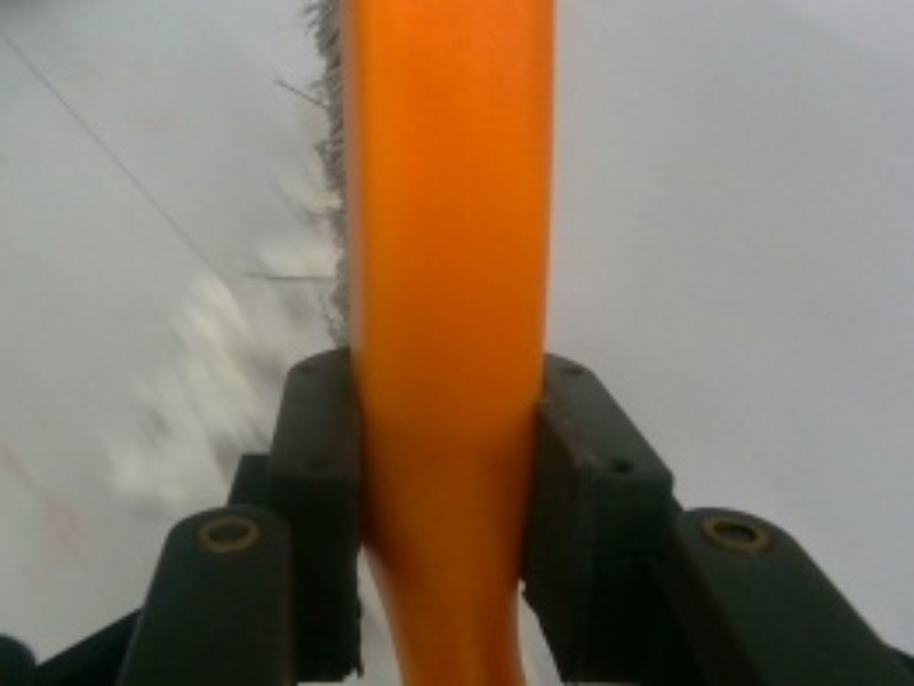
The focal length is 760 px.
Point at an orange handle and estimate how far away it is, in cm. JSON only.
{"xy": [446, 12], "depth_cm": 7.9}
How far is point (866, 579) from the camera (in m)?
0.185
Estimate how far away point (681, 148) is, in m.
0.224
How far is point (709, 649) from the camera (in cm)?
6.1
